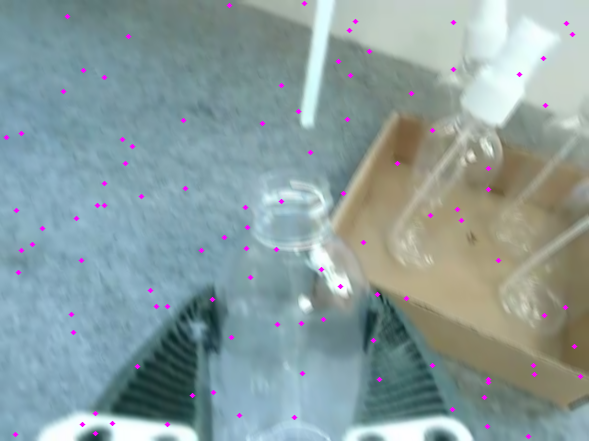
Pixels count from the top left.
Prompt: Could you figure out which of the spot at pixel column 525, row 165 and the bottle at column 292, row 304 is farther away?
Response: the spot at pixel column 525, row 165

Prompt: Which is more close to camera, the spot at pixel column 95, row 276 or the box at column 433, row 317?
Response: the box at column 433, row 317

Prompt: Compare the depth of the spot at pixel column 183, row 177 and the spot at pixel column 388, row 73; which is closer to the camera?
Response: the spot at pixel column 183, row 177

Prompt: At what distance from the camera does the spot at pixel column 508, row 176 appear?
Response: 11.9 inches

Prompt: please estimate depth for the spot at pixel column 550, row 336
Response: 9.4 inches

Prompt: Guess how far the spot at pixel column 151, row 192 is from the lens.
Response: 11.5 inches

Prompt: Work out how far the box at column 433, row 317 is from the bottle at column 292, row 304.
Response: 4.7 inches

